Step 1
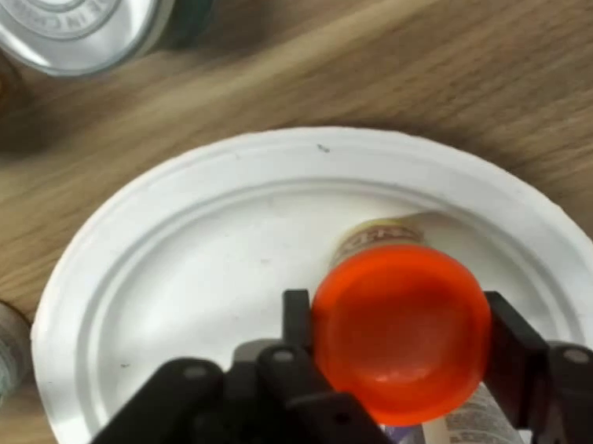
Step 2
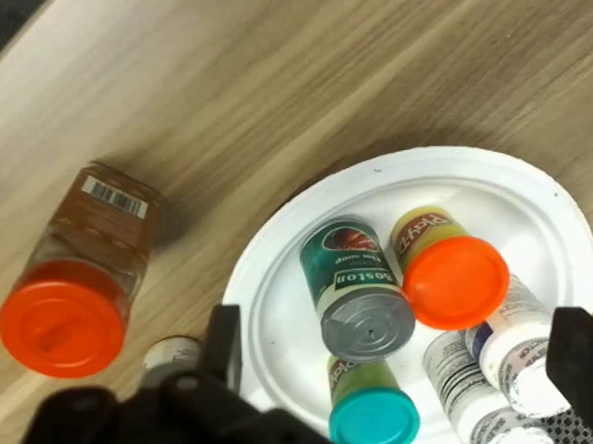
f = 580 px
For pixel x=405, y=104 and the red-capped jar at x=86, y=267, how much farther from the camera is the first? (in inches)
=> 3.3 inches
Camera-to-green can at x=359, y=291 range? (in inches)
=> 10.3 inches
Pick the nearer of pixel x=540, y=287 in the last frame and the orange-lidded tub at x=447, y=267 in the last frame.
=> The orange-lidded tub at x=447, y=267 in the last frame
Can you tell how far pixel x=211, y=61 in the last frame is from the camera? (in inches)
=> 10.7 inches
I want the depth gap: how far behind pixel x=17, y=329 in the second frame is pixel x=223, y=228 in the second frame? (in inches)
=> 4.3 inches
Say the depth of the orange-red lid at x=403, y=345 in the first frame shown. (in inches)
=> 6.0 inches
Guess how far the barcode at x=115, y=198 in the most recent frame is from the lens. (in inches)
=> 10.4 inches
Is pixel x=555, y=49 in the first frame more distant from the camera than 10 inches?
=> No
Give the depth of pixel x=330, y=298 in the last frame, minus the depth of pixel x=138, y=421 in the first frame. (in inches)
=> 6.6 inches
